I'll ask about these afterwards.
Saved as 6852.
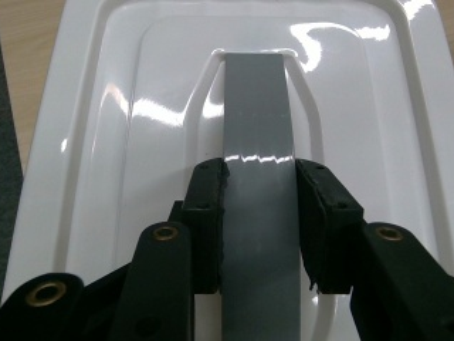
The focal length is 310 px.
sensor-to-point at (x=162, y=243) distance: 2.7 inches
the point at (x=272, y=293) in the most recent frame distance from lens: 3.6 inches
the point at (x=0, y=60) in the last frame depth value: 42.8 inches
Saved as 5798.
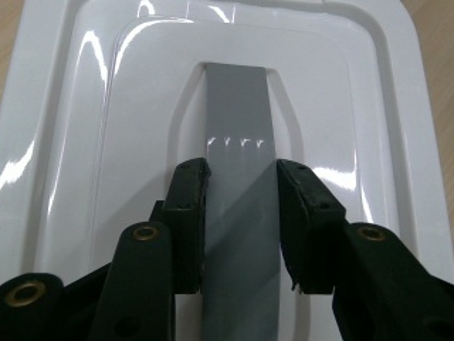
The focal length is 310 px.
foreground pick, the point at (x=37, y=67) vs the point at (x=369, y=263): the point at (x=369, y=263)
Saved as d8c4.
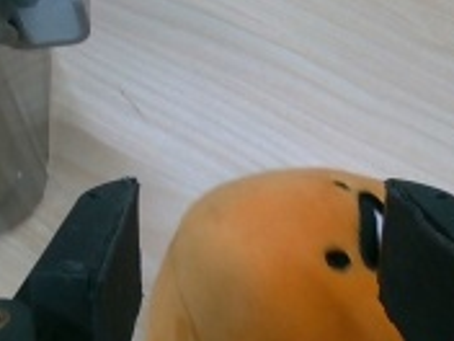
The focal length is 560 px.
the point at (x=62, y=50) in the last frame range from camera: 11.3 inches
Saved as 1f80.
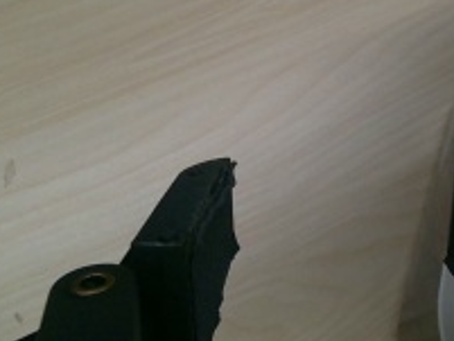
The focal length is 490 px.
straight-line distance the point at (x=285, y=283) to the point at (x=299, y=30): 6.8 inches
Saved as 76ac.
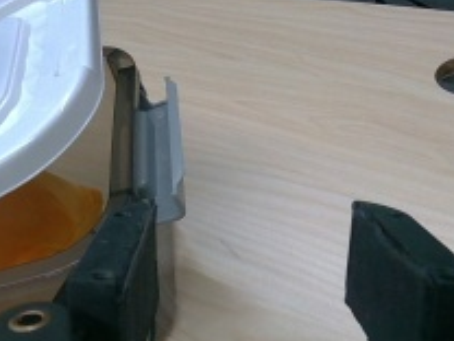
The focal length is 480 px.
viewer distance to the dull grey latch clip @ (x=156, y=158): 9.5 inches
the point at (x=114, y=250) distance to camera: 3.1 inches
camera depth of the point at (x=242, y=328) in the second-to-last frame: 10.1 inches
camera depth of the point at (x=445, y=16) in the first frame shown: 14.4 inches
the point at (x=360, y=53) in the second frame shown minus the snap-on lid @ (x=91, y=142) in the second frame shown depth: 1.4 inches
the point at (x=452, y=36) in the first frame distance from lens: 13.9 inches
